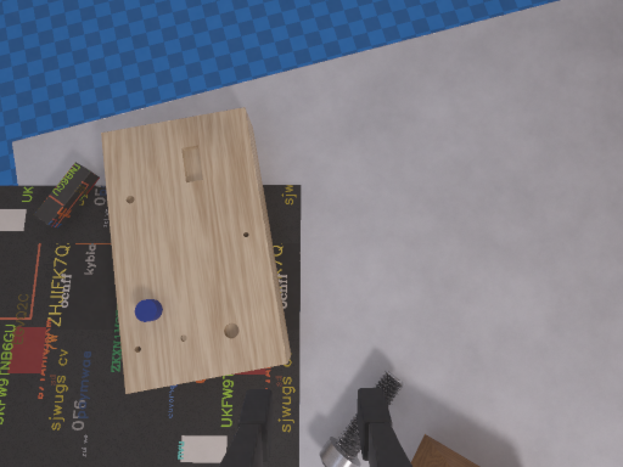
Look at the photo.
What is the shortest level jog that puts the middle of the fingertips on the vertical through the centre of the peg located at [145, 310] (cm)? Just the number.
13.3

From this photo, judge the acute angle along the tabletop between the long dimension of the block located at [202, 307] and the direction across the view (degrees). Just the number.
80

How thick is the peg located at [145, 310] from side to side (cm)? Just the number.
1.7

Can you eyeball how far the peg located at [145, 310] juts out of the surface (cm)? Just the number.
1.1

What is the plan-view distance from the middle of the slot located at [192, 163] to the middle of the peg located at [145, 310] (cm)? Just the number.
12.3

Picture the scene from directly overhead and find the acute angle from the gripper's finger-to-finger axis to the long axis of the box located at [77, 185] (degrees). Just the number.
56

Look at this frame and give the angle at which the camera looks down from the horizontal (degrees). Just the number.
80

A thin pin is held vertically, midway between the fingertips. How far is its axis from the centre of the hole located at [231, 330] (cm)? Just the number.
6.8

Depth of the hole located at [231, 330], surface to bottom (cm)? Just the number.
0.7

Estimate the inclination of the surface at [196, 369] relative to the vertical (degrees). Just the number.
90

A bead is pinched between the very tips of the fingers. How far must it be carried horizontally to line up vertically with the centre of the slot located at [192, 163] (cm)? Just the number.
18.4

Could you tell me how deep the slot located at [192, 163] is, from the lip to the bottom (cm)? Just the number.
0.7

